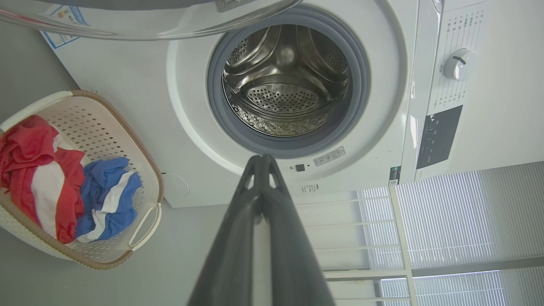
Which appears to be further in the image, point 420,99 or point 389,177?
point 389,177

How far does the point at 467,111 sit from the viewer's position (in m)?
0.450

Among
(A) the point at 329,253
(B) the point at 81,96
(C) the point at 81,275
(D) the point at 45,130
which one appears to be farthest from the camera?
(A) the point at 329,253

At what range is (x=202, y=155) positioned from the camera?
55.3 cm

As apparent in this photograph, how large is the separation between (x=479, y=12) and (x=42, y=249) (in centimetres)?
84.5

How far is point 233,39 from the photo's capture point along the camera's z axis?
1.320ft

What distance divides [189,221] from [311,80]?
73.1 centimetres

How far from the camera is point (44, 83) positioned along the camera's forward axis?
0.416 m

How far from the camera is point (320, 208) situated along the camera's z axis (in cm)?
201.8

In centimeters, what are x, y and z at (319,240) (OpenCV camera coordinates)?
(46.1, 86.2, 192.5)

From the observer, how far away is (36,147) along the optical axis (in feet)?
0.951

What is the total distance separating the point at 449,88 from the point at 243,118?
45.5 cm

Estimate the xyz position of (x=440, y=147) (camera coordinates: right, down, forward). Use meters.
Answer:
(0.415, 0.000, 0.496)

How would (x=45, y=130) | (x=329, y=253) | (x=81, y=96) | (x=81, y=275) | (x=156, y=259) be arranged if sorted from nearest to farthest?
(x=45, y=130)
(x=81, y=96)
(x=81, y=275)
(x=156, y=259)
(x=329, y=253)

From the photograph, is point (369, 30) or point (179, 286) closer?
point (369, 30)

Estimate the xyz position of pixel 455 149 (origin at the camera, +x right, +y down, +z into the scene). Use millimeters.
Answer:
(469, 7, 510)

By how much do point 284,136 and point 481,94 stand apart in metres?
0.450

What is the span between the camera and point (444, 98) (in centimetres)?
42.4

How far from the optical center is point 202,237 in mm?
894

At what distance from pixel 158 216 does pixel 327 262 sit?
1801mm

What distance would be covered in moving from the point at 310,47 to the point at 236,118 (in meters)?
0.398

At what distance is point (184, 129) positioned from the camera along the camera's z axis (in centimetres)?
50.8
